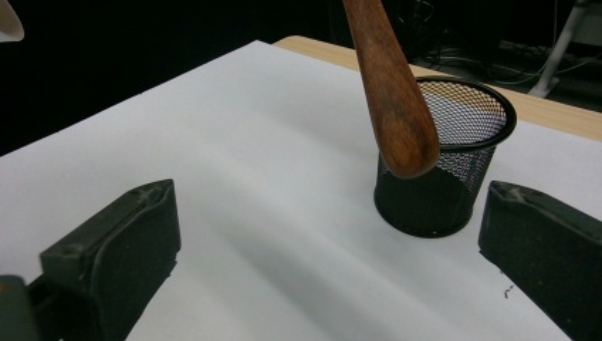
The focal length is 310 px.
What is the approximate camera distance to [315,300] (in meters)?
0.222

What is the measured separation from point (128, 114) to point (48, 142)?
0.107 meters

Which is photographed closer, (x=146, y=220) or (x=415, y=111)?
(x=146, y=220)

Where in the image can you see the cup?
[443,164]

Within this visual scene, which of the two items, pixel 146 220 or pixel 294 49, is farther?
pixel 294 49

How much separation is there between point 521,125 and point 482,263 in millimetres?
192

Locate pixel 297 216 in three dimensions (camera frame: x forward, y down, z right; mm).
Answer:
(280, 42, -3)

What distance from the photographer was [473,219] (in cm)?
25.5

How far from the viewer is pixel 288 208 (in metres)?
0.288

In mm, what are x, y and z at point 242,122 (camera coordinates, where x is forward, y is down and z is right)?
(402, -61, -76)

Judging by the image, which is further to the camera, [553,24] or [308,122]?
[553,24]

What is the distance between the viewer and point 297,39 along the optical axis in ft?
2.093

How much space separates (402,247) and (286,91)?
28.7cm

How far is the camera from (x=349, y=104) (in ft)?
1.325

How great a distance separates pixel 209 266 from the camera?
0.253 m

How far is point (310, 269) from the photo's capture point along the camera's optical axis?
24.1cm

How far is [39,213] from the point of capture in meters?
0.321

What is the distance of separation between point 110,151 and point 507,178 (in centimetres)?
44.6
